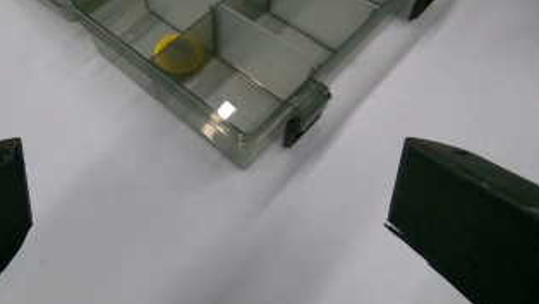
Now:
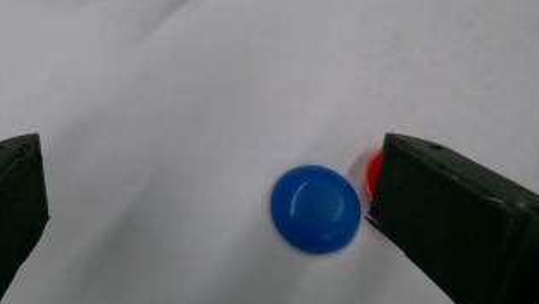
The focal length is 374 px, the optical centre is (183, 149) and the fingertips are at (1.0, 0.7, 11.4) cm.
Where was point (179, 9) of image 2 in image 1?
[284, 187]
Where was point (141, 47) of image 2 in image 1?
[256, 222]
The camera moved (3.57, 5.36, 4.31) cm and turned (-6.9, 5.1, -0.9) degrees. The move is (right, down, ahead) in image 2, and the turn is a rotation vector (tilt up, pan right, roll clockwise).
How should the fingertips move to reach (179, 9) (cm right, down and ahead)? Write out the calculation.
In image 1: (284, 187)
Lens distortion: small
With the camera's turn undone = (284, 187) rotated by (6.9, -5.1, 0.9) degrees = (248, 143)
Shift in y = 143 - 9 = 134 px
Pixels from centre = 143 - 149 = -6 px
Depth = (focal length * move down - pixels from centre * move ahead) / shift = (374 * 5.36 - (-6) * 4.31) / 134 = (2004.64 - (-25.86)) / 134 = 2030.5 / 134 = 15.2 cm
Right of the camera = (x - centre x) * depth / focal length = (179 - 183) * 15.2 / 374 = -0.2 cm
Down from the camera = (y - centre y) * depth / focal length = (9 - 149) * 15.2 / 374 = -5.7 cm
Offset = (right, down, depth) - fingertips = (-0.2, -5.7, 15.2) - (1.0, 0.7, 11.4) = (-1.2, -6.4, 3.8) cm
Is that point where the fingertips would close? no
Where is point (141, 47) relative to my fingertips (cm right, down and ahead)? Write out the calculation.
In image 1: (256, 222)
Lens distortion: small
With the camera's turn undone = (256, 222) rotated by (6.9, -5.1, 0.9) degrees = (220, 176)
Shift in y = 176 - 47 = 129 px
Pixels from centre = 176 - 149 = 27 px
Depth = (focal length * move down - pixels from centre * move ahead) / shift = (374 * 5.36 - 27 * 4.31) / 129 = (2004.64 - 116.37) / 129 = 1888.27 / 129 = 14.6 cm
Right of the camera = (x - centre x) * depth / focal length = (141 - 183) * 14.6 / 374 = -1.6 cm
Down from the camera = (y - centre y) * depth / focal length = (47 - 149) * 14.6 / 374 = -4.0 cm
Offset = (right, down, depth) - fingertips = (-1.6, -4.0, 14.6) - (1.0, 0.7, 11.4) = (-2.6, -4.7, 3.2) cm
Is that point where the fingertips would close? no
